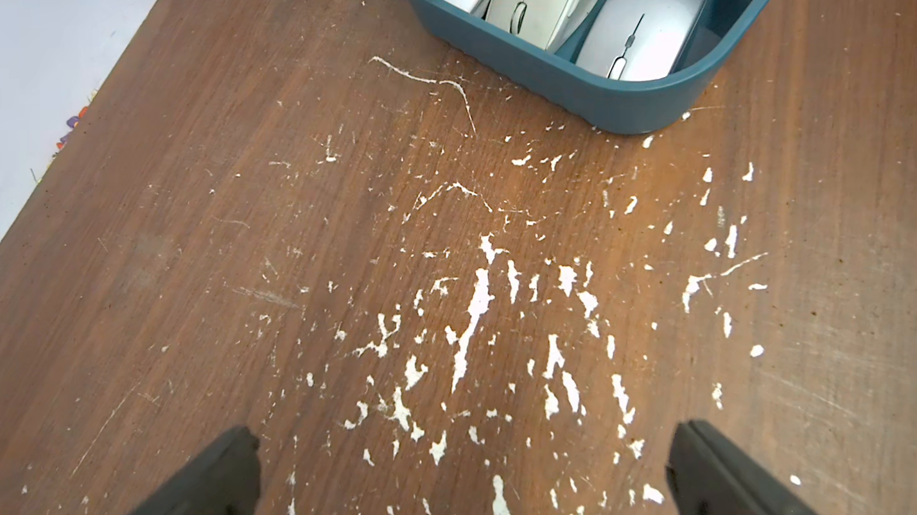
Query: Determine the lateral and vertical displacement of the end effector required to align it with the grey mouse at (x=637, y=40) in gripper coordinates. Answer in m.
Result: right 0.111 m and up 0.051 m
